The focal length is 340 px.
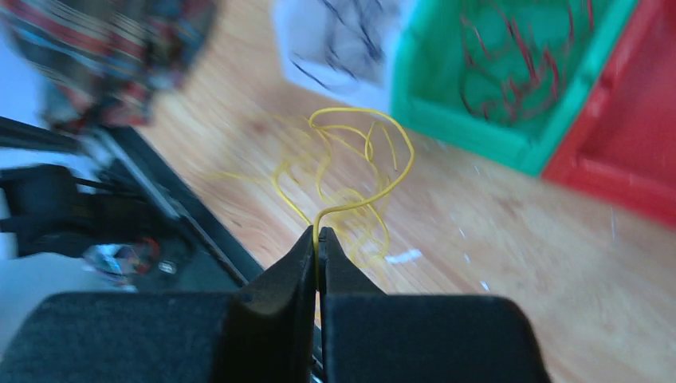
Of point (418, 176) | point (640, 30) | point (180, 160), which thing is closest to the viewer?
point (640, 30)

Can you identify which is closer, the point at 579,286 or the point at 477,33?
the point at 579,286

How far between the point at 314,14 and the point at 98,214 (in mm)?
306

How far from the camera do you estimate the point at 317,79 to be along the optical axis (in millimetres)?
306

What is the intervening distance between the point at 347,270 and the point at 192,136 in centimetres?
39.1

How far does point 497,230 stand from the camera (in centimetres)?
28.1

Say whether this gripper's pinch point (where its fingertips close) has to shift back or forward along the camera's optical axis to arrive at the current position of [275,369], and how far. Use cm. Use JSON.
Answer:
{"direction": "back", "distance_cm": 9.2}

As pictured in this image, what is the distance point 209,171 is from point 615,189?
15.16 inches

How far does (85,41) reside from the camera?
0.39 meters

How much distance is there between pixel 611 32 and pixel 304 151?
10.15 inches

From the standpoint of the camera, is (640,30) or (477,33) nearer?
(640,30)

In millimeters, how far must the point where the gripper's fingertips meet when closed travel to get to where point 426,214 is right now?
179

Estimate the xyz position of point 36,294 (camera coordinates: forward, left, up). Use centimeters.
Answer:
(54.1, 47.6, -16.6)

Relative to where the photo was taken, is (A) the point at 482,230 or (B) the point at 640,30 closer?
(B) the point at 640,30

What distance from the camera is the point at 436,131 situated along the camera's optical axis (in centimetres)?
27.4

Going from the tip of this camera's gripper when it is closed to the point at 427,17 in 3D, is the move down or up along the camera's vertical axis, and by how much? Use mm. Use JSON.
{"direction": "up", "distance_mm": 140}

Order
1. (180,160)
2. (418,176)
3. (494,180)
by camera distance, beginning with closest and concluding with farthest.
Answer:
1. (494,180)
2. (418,176)
3. (180,160)

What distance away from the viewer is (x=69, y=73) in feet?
1.42

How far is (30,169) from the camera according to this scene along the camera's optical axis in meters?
0.33

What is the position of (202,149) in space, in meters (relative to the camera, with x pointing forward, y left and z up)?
(0.420, 0.163, 0.049)

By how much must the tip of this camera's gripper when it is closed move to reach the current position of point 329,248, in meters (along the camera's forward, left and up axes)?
(-0.036, -0.004, 0.000)

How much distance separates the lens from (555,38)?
26.6 centimetres

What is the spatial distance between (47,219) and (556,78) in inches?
17.84

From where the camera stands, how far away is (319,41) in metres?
0.34

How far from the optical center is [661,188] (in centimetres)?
20.5

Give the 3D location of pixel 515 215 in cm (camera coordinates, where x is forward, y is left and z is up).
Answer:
(27.7, -14.7, -2.1)

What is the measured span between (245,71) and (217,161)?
0.365 ft
